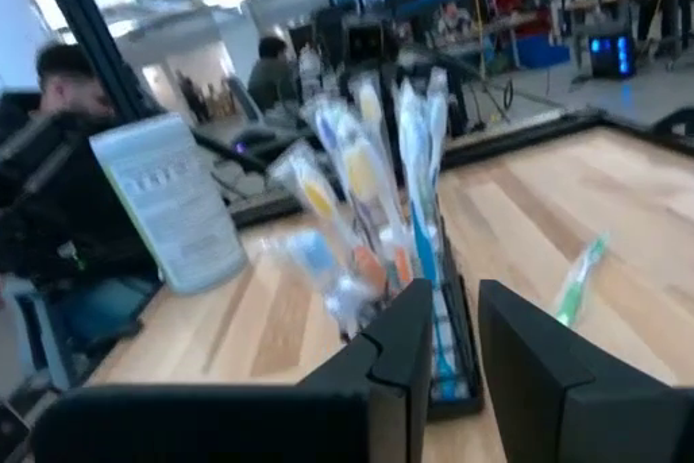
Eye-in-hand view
Measure the sideways offset of the toothbrush @ <592, 255> from the jaws.
Options: left by 6 in | right by 6 in
-> right by 6 in
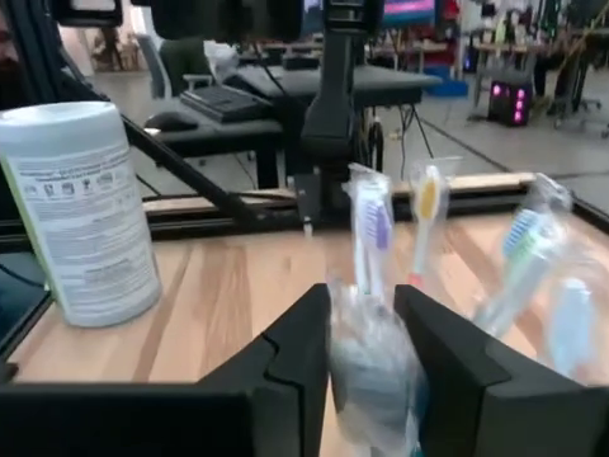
Measure the sideways offset of the white wipes canister @ <60, 141> from the jaws.
Options: left by 9 in | right by 9 in
-> left by 9 in
